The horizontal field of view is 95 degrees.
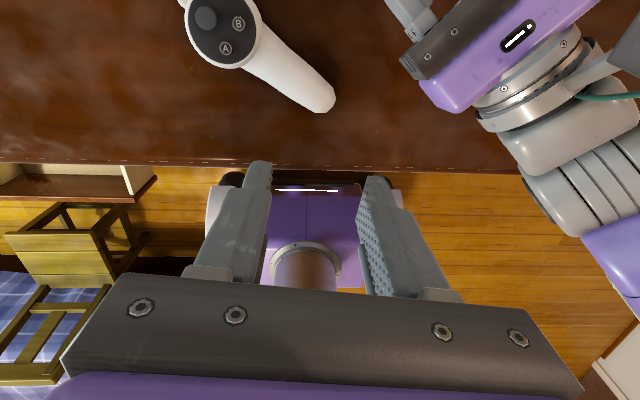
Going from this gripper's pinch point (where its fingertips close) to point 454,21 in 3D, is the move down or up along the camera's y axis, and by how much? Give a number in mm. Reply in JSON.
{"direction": "up", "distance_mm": 95}

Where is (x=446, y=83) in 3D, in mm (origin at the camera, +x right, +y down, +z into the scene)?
(75, -69, 175)

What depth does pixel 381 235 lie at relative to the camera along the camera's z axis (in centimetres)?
10.9

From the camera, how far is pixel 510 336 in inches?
2.55

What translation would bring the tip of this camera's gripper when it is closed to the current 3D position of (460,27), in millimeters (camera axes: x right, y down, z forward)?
(80, -92, 11)

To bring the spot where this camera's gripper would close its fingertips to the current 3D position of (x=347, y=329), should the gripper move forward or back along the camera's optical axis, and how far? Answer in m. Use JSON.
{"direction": "back", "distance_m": 0.094}

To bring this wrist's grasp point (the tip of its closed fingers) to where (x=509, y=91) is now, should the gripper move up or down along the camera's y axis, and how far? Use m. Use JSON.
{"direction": "up", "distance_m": 0.059}

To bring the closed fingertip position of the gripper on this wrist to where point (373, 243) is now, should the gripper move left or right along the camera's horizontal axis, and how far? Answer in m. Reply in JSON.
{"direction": "right", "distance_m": 0.024}

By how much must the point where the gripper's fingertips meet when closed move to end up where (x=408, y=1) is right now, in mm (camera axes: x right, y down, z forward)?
(53, -111, 17)

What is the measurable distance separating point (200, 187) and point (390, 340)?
3.691 feet

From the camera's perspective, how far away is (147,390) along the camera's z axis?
45 millimetres

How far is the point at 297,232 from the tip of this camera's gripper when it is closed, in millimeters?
639

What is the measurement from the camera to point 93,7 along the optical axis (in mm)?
240

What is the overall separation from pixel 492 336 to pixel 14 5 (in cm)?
38.1

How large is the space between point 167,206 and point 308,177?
55.2cm

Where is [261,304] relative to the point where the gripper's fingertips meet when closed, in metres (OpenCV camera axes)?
(-0.010, 0.026, -0.092)

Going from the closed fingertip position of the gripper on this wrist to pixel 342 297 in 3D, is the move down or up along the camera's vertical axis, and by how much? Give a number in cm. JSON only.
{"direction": "down", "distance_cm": 2.6}

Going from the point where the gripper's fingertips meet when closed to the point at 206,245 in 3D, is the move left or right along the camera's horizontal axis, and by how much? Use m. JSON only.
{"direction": "left", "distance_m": 0.032}

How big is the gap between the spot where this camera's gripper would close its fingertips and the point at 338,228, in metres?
0.651

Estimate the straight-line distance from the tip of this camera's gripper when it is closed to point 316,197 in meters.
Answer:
0.708
